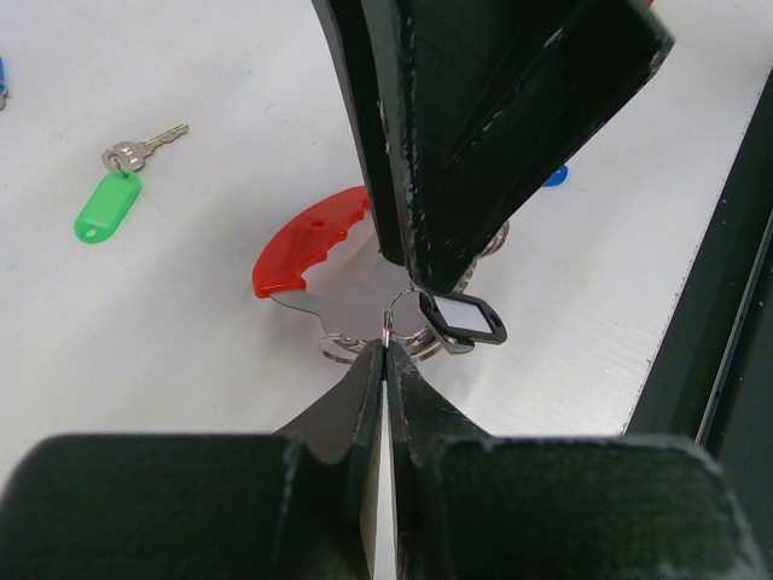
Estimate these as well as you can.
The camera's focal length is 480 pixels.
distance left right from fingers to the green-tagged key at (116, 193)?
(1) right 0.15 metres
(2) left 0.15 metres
2
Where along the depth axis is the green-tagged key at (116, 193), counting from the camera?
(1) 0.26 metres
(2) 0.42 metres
1
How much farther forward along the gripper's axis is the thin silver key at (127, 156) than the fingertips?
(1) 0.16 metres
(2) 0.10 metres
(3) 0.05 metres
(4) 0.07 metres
1
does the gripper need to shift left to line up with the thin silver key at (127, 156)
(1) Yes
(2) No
1
